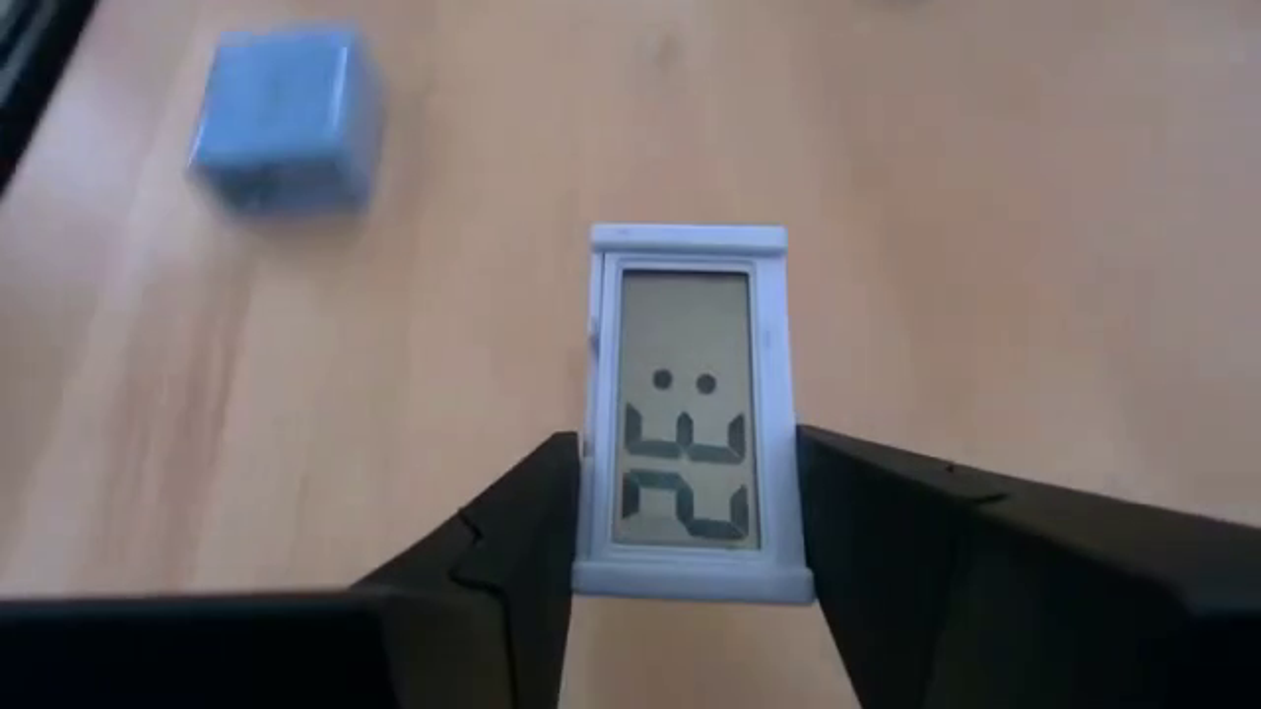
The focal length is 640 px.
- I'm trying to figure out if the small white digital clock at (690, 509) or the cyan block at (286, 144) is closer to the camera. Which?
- Going with the small white digital clock.
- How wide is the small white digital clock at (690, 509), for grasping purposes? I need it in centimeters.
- I'd put it at 3.2 centimeters.
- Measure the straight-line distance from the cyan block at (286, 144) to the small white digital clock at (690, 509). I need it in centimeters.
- Around 16.1 centimeters, point to point.
